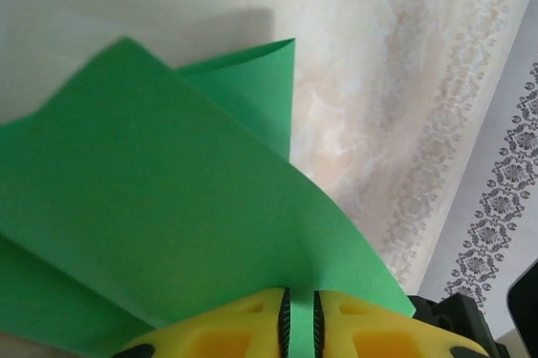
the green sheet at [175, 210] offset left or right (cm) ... left 2.3
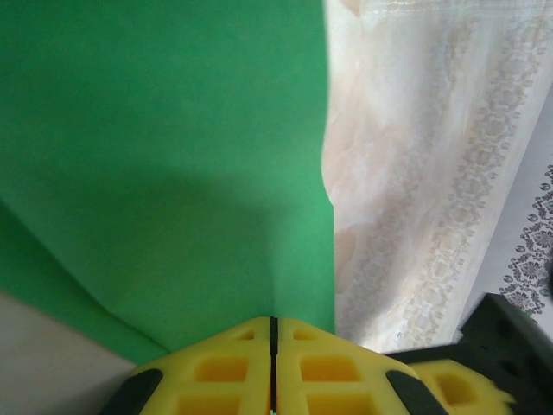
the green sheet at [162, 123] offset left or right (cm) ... left 1.7
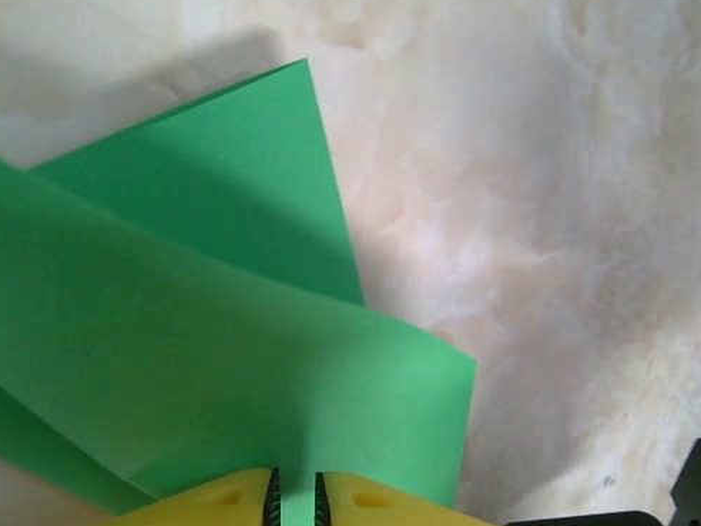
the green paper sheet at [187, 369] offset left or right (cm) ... left 1.8
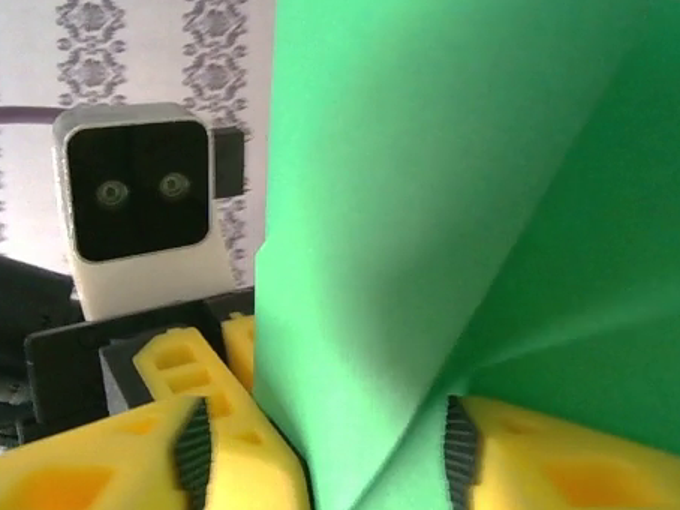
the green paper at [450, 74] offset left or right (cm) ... right 1.5
